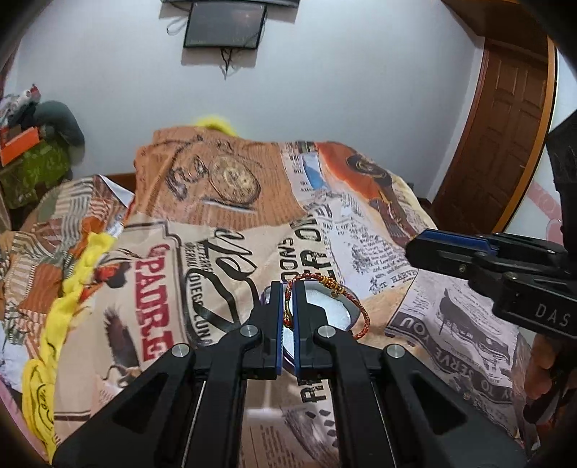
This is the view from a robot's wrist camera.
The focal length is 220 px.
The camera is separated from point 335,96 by 1180 mm.
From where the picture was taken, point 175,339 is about 168 mm away.
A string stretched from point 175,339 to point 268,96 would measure 1283 mm.
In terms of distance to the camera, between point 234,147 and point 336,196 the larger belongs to point 234,147.
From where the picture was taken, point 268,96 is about 1102 mm away.
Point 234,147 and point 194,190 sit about 224 mm from each other.
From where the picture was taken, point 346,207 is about 415 mm away.
